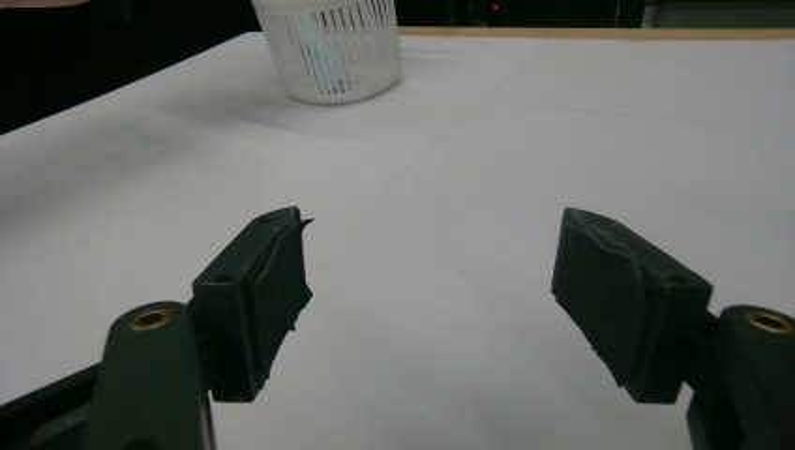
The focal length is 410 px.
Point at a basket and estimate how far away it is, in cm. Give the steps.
Location: (362, 64)
Edges: (272, 52), (400, 52)
Size in pixels = 400 − 272 = 128 px
True size ≈ 11.6 cm
Depth = focal length × true size ÷ size in pixels = 410 × 11.6 ÷ 128 = 37.2 cm
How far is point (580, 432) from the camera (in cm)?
13.4
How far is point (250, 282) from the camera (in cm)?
7.1
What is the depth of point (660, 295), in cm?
6.8
